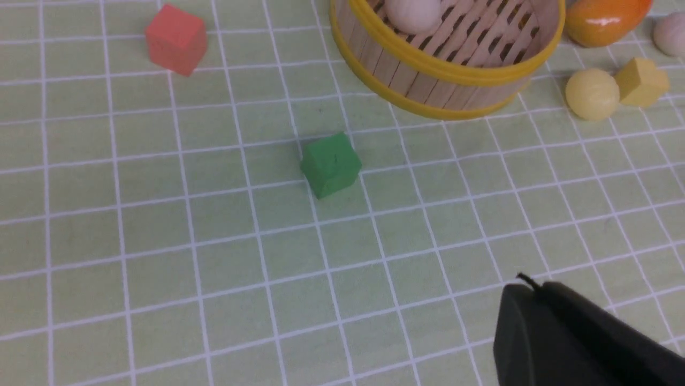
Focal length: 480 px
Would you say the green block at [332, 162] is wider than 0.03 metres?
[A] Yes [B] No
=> A
